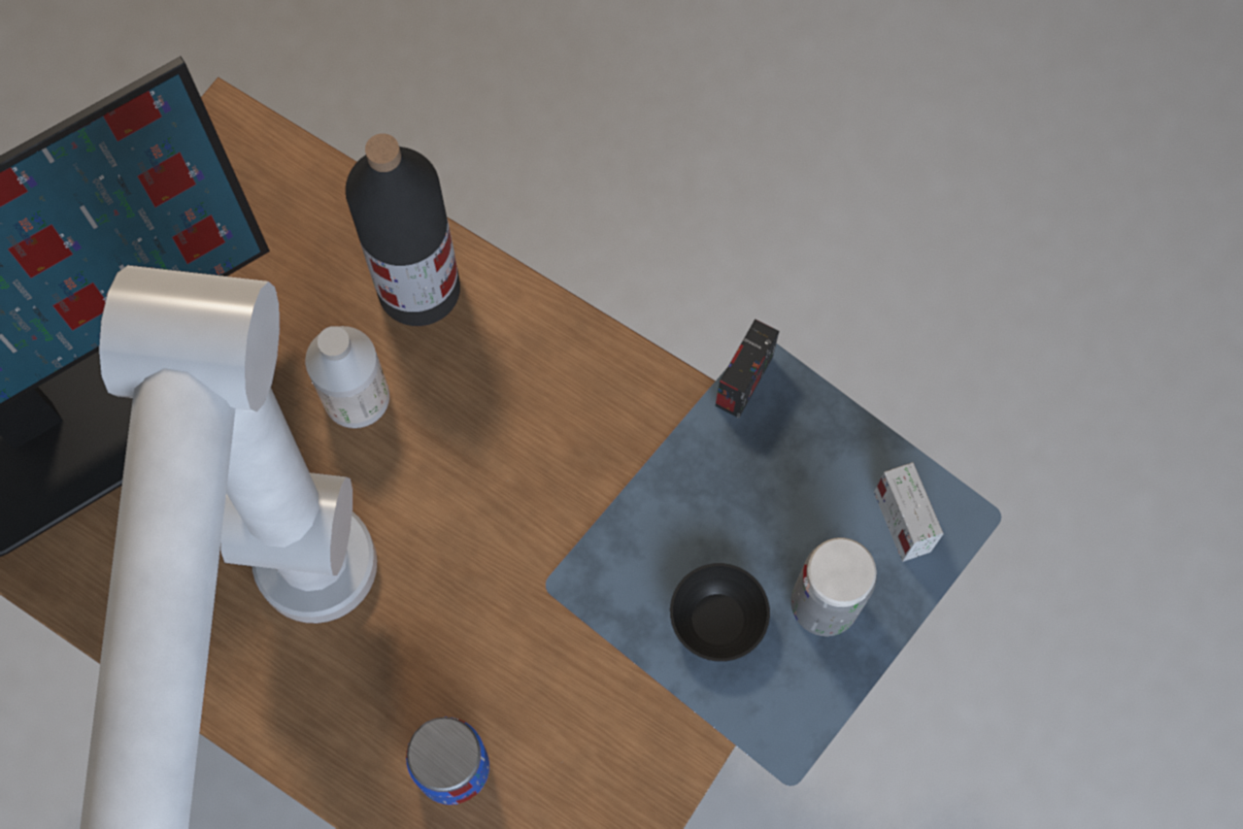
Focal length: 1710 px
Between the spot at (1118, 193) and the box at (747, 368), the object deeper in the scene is the spot at (1118, 193).
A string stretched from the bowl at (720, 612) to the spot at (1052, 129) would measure 1.44 m.
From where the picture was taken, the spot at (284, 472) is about 1.38 m away.
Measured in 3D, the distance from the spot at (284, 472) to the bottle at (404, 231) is 0.30 m.
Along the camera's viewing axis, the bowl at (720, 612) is 1.69 m out.
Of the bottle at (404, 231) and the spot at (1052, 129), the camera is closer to the bottle at (404, 231).
